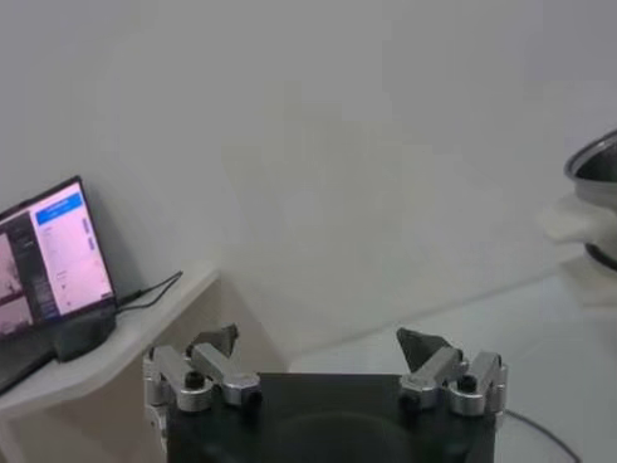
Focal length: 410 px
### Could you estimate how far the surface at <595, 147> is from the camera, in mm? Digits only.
402

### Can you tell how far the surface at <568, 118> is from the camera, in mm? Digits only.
591

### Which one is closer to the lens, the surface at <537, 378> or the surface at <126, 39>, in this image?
surface at <537, 378>

